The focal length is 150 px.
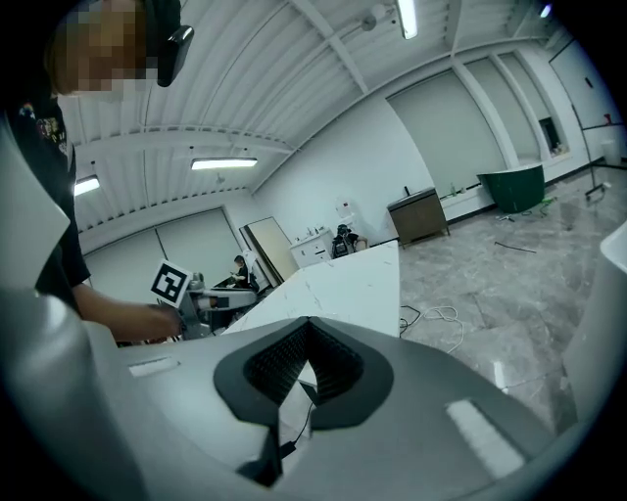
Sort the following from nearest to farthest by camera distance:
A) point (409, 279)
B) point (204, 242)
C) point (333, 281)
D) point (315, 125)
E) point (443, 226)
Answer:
point (333, 281) → point (409, 279) → point (443, 226) → point (315, 125) → point (204, 242)

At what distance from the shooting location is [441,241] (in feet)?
5.911

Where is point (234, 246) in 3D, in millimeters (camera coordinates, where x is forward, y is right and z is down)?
(3706, -2073, -18)

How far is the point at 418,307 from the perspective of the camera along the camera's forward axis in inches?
41.39

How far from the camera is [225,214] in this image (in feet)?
12.013

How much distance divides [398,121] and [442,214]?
5.752 feet

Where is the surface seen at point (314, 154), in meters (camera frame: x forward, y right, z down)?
(2.905, 0.067, -2.018)

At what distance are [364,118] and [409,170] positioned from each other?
125.9cm

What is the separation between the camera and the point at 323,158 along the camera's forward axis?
112.09 inches

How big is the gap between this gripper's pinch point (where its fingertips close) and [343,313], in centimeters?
31.6

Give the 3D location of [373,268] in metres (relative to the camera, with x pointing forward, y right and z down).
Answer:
(0.543, 0.239, 0.085)

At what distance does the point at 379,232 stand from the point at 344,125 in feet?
7.358

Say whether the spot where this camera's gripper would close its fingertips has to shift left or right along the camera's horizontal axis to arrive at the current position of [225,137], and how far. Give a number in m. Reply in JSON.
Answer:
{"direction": "left", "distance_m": 1.321}

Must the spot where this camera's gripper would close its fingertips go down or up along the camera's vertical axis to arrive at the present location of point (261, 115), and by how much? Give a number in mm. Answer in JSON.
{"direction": "up", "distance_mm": 2109}

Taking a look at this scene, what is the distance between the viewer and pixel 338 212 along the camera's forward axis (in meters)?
2.879

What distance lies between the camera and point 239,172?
125.69 inches

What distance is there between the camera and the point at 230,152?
7.210 ft

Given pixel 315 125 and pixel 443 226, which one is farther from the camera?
pixel 315 125

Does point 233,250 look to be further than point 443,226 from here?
Yes

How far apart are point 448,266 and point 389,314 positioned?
1.634 meters

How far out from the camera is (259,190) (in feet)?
13.654

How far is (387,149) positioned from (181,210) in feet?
14.710

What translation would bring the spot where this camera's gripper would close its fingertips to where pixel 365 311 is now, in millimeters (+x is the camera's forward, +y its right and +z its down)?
(236, 143, 111)

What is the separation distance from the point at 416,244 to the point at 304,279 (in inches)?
89.67

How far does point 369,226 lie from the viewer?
9.490 feet

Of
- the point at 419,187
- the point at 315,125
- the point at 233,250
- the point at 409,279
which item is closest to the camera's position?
the point at 409,279
